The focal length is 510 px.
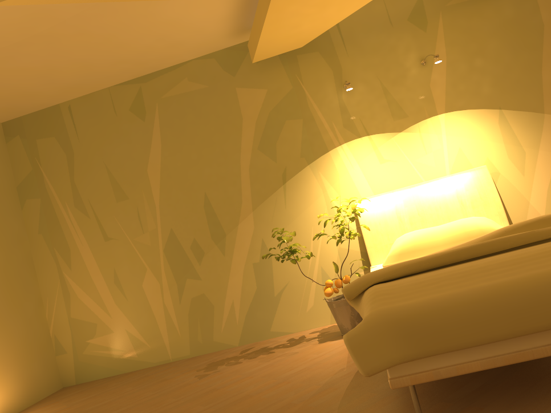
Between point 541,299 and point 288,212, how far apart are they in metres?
2.63

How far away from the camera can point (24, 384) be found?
397 cm

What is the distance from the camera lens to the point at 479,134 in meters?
3.83

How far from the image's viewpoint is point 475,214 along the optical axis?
365cm

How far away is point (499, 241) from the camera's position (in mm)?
2320

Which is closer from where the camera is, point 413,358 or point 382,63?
point 413,358

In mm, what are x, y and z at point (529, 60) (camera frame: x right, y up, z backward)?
(1907, 1096, -3782)

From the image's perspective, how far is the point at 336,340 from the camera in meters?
3.39

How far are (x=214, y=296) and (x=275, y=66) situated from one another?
1.95 m

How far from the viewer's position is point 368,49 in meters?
4.00

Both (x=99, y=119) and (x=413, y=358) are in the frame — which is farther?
(x=99, y=119)

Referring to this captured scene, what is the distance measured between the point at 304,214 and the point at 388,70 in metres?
1.31

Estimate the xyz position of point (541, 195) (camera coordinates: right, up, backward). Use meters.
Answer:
(1.98, 0.08, -3.74)

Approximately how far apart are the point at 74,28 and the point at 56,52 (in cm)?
35

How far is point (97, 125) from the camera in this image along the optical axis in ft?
14.4

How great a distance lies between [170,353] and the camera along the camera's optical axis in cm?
423

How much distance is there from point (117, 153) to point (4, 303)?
1479 mm

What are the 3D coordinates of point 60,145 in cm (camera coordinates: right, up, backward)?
(-188, 54, -445)

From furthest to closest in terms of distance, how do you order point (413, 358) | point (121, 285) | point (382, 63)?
point (121, 285)
point (382, 63)
point (413, 358)

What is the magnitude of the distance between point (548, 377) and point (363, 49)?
2.86 meters

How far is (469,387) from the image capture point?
1.96 metres

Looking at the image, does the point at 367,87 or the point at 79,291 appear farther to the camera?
the point at 79,291

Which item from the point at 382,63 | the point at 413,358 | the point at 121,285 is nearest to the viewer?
the point at 413,358
